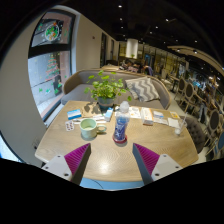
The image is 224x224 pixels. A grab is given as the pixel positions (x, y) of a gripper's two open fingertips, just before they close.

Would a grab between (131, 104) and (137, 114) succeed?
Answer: No

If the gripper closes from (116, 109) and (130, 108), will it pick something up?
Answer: Yes

